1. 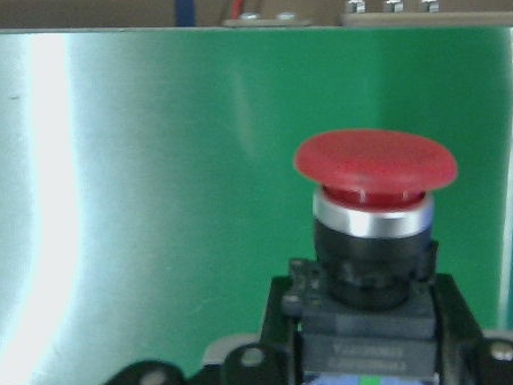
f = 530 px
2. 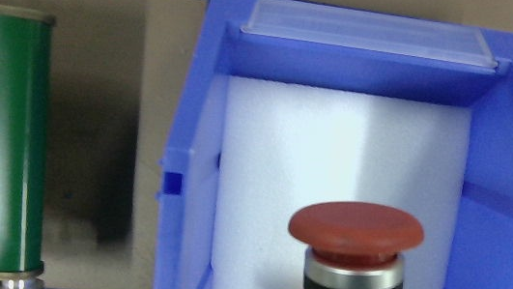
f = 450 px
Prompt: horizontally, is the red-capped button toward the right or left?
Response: right

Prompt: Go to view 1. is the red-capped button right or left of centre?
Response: right

